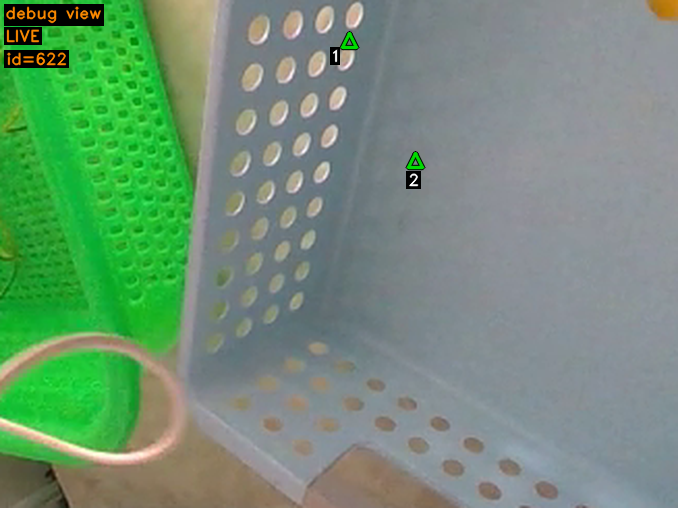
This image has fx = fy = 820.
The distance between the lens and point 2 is 30.6 centimeters.
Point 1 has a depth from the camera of 28.5 centimeters.
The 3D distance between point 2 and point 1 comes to 5.1 centimeters.
